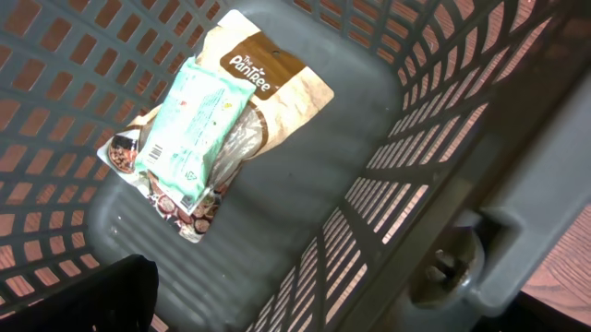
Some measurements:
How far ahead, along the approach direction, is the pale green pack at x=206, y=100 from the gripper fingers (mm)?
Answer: 220 millimeters
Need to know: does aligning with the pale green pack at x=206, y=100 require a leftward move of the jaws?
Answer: Yes
